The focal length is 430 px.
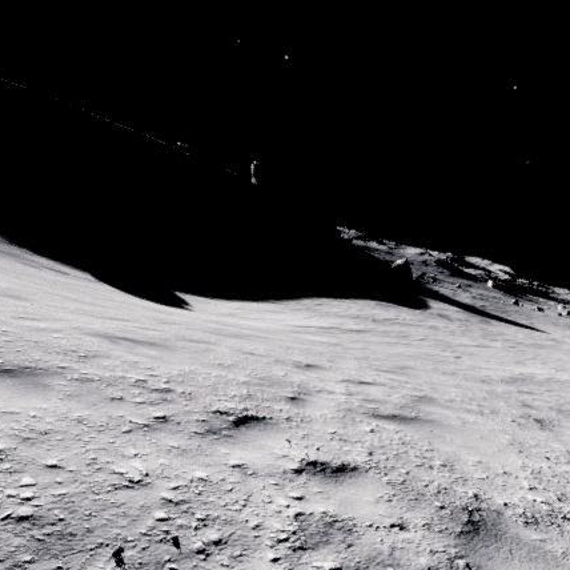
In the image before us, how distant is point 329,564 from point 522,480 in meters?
2.95

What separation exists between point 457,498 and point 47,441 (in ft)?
10.2

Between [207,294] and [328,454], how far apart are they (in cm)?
2947

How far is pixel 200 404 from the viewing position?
4.24 m

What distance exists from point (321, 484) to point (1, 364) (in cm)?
317

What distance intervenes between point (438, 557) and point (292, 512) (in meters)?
0.93

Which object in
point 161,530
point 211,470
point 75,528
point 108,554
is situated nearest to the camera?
point 108,554

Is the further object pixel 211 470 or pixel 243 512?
pixel 211 470

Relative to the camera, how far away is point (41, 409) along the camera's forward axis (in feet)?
10.6

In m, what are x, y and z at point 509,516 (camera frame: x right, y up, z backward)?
(1.79, -1.86, -3.20)

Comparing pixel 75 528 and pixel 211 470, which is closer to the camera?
pixel 75 528

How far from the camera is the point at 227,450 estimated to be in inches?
129

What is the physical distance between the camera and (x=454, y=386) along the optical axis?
912cm

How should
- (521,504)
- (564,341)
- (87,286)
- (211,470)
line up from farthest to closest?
(564,341)
(87,286)
(521,504)
(211,470)

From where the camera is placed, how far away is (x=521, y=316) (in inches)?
2438

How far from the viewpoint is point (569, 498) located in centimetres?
386

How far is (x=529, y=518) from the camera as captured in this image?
323 centimetres

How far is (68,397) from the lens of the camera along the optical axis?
358 cm

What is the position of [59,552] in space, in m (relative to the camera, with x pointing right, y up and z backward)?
(-1.01, -1.20, -1.81)

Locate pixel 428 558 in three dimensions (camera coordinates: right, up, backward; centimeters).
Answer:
(86, -165, -239)

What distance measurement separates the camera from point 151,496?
2402 millimetres

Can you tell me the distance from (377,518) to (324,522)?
0.43 metres

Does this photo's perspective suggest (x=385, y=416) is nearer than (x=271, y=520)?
No
